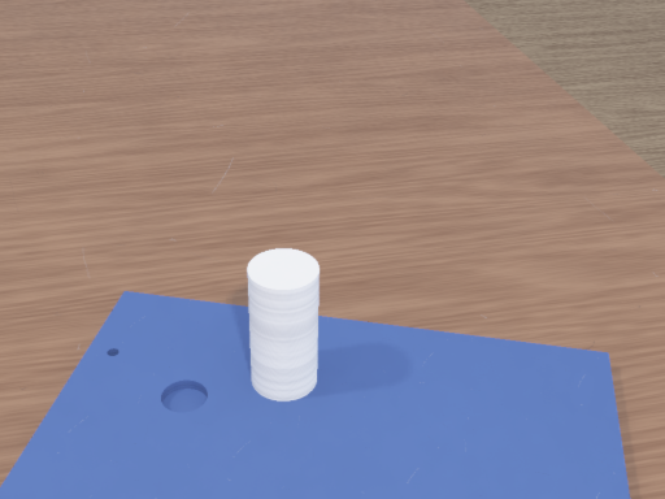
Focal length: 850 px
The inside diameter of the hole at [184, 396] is 1.8 centimetres.
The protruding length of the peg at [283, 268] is 5.3 centimetres.
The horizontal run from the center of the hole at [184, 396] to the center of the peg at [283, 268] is 4.0 centimetres.
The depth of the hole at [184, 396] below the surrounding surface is 0.5 centimetres.
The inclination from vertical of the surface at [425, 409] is 90 deg.
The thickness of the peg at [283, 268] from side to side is 2.6 centimetres.
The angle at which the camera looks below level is 34 deg.
